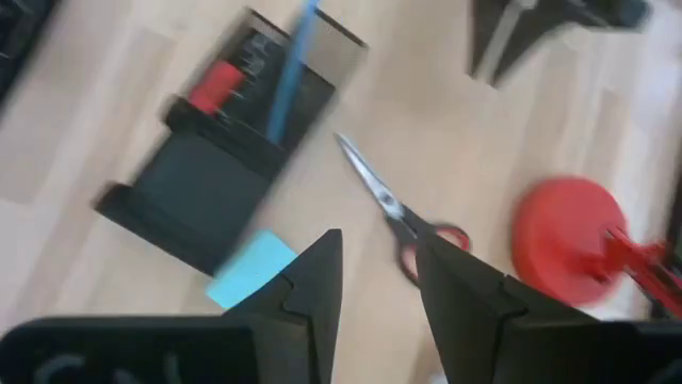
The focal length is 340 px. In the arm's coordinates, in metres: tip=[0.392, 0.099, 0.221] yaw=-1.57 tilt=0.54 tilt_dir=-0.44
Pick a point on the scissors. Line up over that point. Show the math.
Scissors: at (408, 225)
Where the gripper would land: (291, 239)
Offset right in the image ≈ 0.120 m
Offset up in the image ≈ 0.014 m
Image right, in the arm's axes = (cos(yaw), sin(yaw)) = (cos(-1.57), sin(-1.57)) = (0.001, -1.000)
Image up, in the arm's axes = (-sin(yaw), cos(yaw)) = (1.000, 0.001)
Move = offset right × image right + offset up × image up = 0.120 × (0.001, -1.000) + 0.014 × (1.000, 0.001) = (0.014, -0.120) m
Target = tip + move = (0.392, 0.099) + (0.014, -0.120) = (0.406, -0.021) m
Distance to move = √(0.014² + (-0.120)²) = 0.121 m
Lined up already (within 0.02 m)? 0.121 ≥ 0.02, so no
